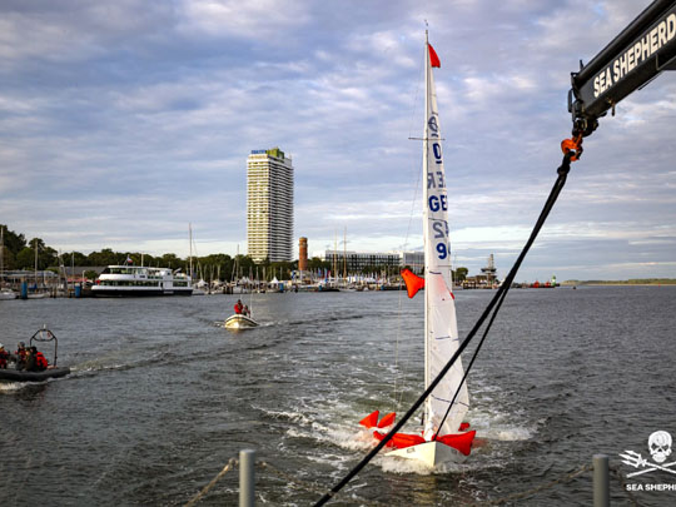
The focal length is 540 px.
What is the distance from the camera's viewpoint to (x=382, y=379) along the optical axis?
3158 centimetres

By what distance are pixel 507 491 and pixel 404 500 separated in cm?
303

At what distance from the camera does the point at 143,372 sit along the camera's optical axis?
113ft

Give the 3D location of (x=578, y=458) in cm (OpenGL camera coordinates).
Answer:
(814, -693, -1817)

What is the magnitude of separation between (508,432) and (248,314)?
152 ft

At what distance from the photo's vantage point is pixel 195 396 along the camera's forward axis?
1084 inches

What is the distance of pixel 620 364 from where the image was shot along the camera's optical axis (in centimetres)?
3788

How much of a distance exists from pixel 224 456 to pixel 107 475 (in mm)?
3643

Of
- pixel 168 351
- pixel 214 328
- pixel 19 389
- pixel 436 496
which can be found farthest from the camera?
pixel 214 328

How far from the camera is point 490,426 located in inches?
858

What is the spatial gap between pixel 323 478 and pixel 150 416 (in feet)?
35.2

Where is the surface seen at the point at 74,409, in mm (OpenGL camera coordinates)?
(-12058, -7167, -24863)

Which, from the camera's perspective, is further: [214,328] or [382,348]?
[214,328]

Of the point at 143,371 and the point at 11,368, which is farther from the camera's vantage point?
the point at 143,371

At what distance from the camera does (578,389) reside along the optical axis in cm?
2941

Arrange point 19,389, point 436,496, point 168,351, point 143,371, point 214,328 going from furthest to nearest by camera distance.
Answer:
point 214,328 → point 168,351 → point 143,371 → point 19,389 → point 436,496

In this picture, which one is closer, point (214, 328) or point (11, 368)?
point (11, 368)

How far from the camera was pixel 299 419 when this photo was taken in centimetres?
2281

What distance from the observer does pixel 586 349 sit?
46.0 metres

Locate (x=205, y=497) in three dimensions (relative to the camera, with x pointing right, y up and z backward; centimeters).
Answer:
(-373, -690, -1532)

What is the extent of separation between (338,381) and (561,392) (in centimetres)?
1214

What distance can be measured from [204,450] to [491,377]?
19.9 metres

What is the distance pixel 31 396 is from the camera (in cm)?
2744
